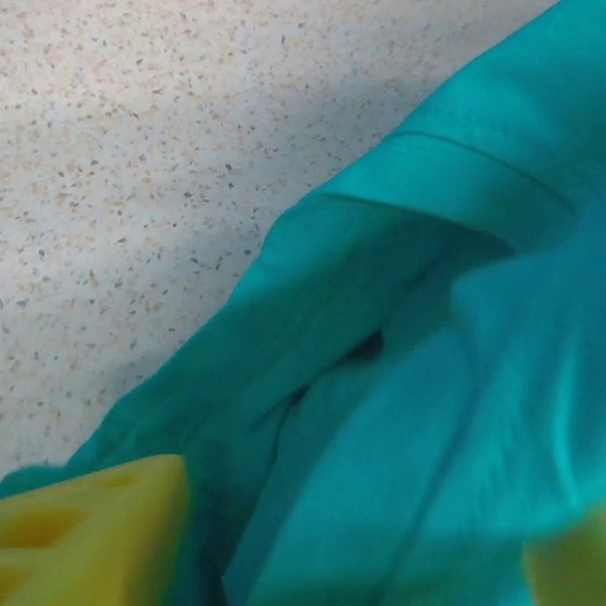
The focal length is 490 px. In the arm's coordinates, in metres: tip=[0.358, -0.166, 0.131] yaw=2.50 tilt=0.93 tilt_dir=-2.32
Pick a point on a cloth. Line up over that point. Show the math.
Cloth: pixel (466, 287)
Spot straight below the gripper: (348, 482)
Gap right in the picture ≈ 0.015 m
Gap up in the picture ≈ 0.028 m
Picture right, in the arm's axes = (cos(yaw), sin(yaw)) = (cos(2.50), sin(2.50)) = (-0.801, 0.598)
Picture up, in the arm's axes = (-sin(yaw), cos(yaw)) = (-0.598, -0.801)
Move = gap right × picture right + gap up × picture up = 0.015 × (-0.801, 0.598) + 0.028 × (-0.598, -0.801) = (-0.029, -0.013) m
New position = tip + move = (0.358, -0.166) + (-0.029, -0.013) = (0.329, -0.179) m
Distance to move = √((-0.029)² + (-0.013)²) = 0.032 m
Lined up already (within 0.02 m)? 0.032 ≥ 0.02, so no
